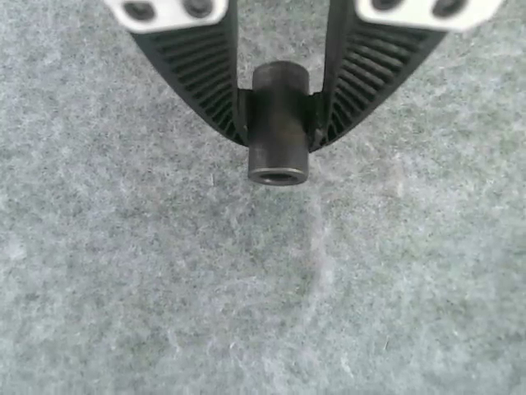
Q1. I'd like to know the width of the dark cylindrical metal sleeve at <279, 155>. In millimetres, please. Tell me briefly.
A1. The dark cylindrical metal sleeve at <279, 155> is approximately 19 mm in width.

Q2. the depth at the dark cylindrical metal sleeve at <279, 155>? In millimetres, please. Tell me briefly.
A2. The dark cylindrical metal sleeve at <279, 155> appears at a camera distance of 116 mm.

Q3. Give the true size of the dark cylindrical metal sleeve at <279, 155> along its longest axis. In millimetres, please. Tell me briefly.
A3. Taking its longest dimension, the dark cylindrical metal sleeve at <279, 155> measures about 42 mm.

